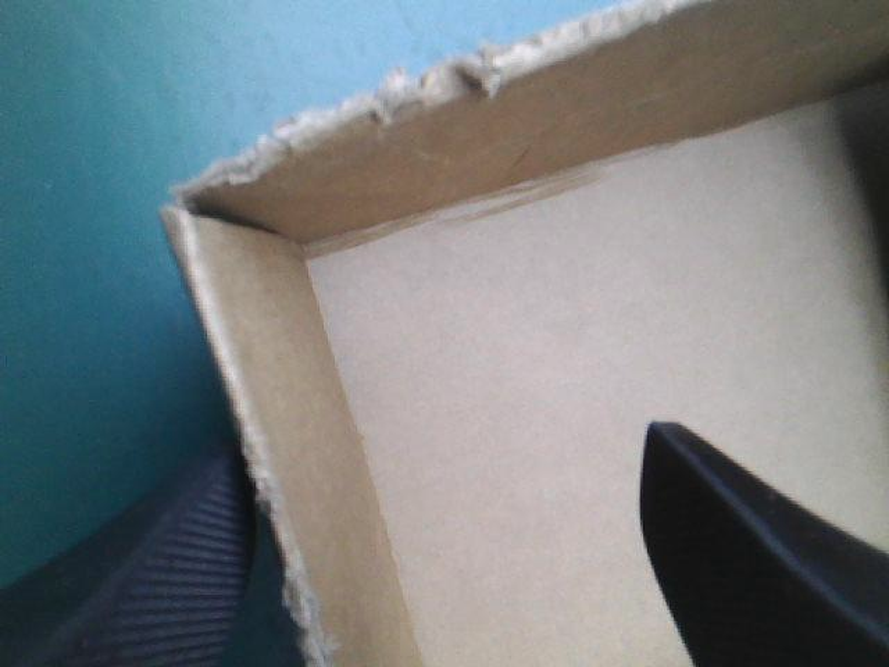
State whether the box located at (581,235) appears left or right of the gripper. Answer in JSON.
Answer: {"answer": "right"}
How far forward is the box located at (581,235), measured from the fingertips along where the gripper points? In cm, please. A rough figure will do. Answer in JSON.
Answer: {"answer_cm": 10}
